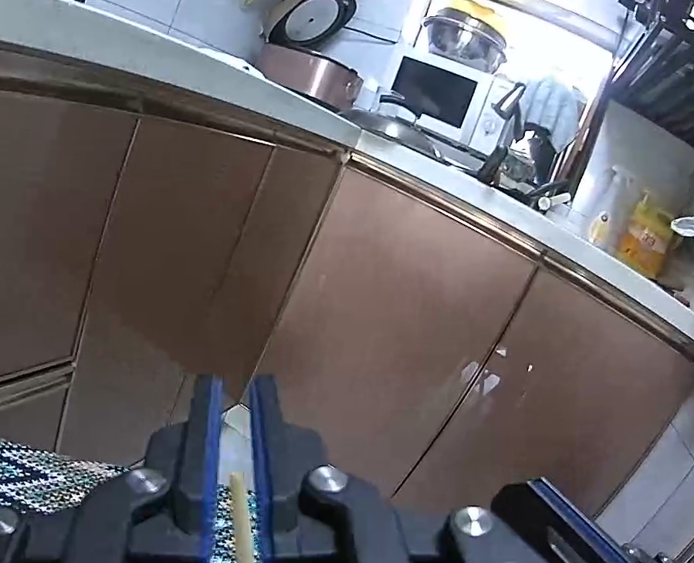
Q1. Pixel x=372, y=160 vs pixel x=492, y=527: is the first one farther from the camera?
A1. yep

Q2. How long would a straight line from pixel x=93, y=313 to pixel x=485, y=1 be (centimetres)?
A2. 159.4 cm

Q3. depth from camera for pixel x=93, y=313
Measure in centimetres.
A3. 49.4 cm

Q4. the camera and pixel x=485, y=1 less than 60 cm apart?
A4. nope

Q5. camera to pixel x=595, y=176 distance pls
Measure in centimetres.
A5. 130.8 cm

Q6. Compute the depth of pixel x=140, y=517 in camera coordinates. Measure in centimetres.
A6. 6.9 cm

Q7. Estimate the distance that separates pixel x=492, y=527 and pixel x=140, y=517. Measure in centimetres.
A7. 6.1 cm

